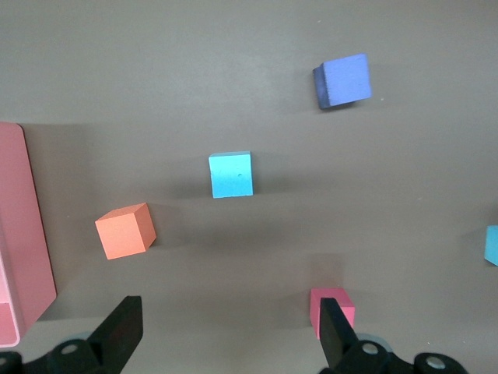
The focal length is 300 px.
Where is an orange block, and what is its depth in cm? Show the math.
Location: (127, 233)
Endpoints: (100, 239), (152, 224)
Size in the image = √((152 - 100)² + (239 - 224)²) = 54 px
Physical size ≈ 7.9 cm
Depth = focal length × physical size / size in the image = 300 × 7.9 / 54 = 43.9 cm
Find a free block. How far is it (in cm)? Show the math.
Location: (343, 78)
Endpoints: (338, 59), (347, 102)
Size in the image = √((347 - 338)² + (102 - 59)²) = 44 px
Physical size ≈ 5.7 cm
Depth = focal length × physical size / size in the image = 300 × 5.7 / 44 = 38.9 cm
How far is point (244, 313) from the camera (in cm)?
54.3
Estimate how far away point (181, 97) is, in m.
0.461
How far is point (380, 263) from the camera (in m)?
0.530
